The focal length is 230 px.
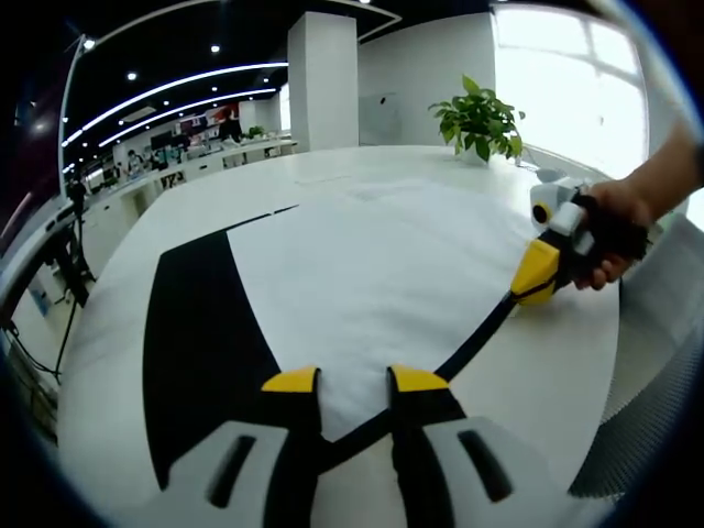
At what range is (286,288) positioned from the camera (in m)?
0.186

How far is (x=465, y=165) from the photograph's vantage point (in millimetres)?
711

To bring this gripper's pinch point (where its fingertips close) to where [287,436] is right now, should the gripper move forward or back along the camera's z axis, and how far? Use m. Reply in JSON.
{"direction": "back", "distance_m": 0.060}

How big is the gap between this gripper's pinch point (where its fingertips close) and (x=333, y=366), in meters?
0.018

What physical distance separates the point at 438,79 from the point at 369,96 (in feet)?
4.063

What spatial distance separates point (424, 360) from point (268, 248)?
19.3cm

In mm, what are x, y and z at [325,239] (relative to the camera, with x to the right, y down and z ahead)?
(-32, -27, 249)

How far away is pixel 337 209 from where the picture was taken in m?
0.312

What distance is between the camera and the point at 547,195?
0.182 m

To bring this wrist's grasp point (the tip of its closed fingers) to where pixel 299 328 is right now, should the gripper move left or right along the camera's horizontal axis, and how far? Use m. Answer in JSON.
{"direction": "left", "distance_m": 0.041}

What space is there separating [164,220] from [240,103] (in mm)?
6971

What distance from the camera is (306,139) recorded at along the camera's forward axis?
253.6 cm

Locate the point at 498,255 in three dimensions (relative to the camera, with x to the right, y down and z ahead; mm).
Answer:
(147, -8, 203)

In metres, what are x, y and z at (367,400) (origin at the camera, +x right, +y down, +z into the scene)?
(0.007, 0.072, 0.107)

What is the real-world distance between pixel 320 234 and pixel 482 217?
0.719 feet

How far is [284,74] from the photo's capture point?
4506 millimetres

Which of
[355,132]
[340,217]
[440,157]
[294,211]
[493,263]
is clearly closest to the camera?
[493,263]

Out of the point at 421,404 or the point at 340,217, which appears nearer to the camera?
the point at 421,404

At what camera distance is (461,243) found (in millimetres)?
225

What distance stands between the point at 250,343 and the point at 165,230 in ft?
1.175

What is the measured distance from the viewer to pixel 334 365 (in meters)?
0.126

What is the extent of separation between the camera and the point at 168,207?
0.459 metres

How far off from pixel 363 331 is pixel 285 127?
22.314 ft

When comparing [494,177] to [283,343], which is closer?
[283,343]

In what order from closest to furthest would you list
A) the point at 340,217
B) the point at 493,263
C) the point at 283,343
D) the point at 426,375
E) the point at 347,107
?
the point at 426,375 → the point at 283,343 → the point at 493,263 → the point at 340,217 → the point at 347,107

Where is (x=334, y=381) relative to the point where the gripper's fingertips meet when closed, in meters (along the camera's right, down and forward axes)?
(-0.014, 0.007, 0.002)

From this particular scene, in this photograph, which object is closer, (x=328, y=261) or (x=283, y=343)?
(x=283, y=343)
